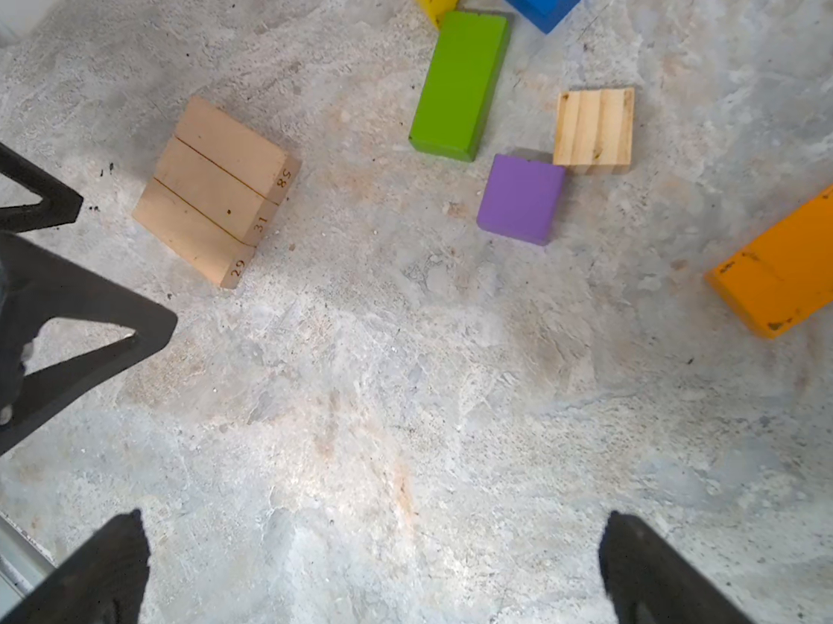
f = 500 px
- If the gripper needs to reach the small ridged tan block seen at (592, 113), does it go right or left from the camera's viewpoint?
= right
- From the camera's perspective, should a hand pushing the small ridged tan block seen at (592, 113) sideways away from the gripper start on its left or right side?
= left
